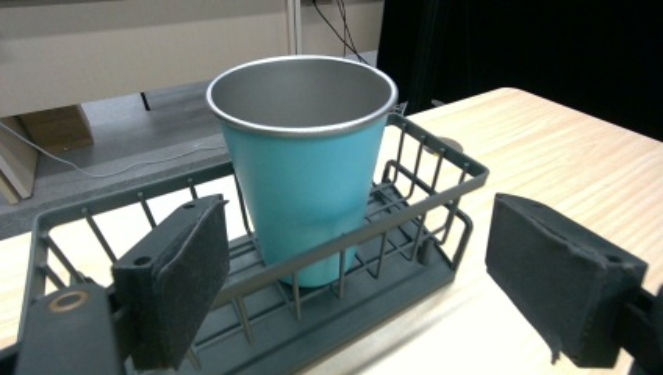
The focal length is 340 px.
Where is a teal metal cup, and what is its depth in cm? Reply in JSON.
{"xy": [302, 107], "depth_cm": 20.0}
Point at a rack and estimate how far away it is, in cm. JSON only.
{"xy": [277, 324], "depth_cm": 21.2}
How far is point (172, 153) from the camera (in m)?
1.581
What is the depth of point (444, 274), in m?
0.254
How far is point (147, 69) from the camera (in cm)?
130.8
